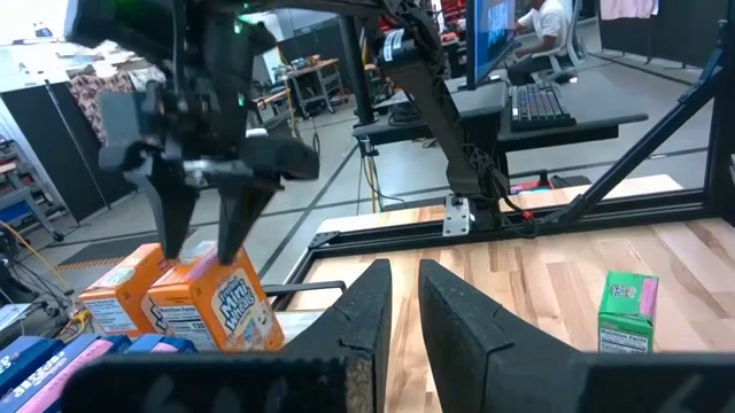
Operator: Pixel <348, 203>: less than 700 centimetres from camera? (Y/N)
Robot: Y.
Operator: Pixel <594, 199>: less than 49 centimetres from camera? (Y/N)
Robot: N.
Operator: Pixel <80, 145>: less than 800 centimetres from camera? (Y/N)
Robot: Y.
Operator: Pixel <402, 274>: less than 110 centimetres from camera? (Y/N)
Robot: Y.
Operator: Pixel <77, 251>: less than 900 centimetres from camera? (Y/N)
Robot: Y.
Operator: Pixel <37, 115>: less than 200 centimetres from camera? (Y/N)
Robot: N.
